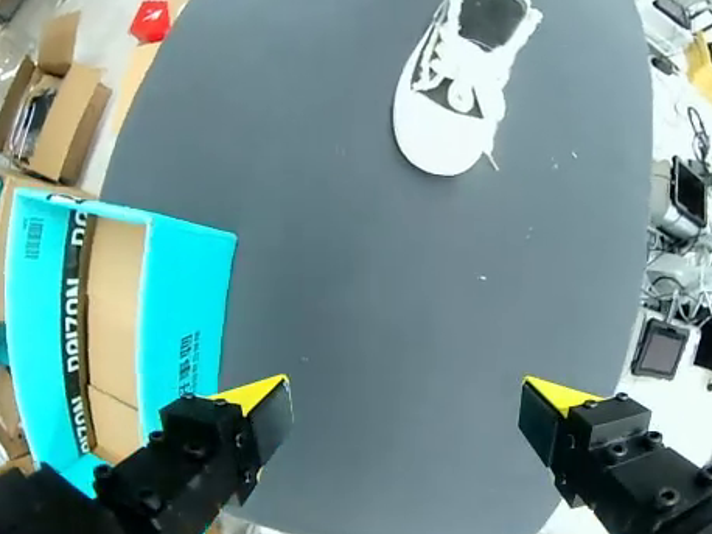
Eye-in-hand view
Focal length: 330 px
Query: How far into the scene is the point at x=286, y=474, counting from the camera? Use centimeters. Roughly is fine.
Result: Approx. 32 cm.
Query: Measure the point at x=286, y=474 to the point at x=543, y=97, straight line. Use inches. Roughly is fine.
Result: Approx. 21 in.
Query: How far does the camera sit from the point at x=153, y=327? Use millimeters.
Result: Approx. 184 mm.
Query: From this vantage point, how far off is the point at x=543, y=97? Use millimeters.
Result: Approx. 296 mm.
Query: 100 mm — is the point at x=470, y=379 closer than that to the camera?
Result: Nope.
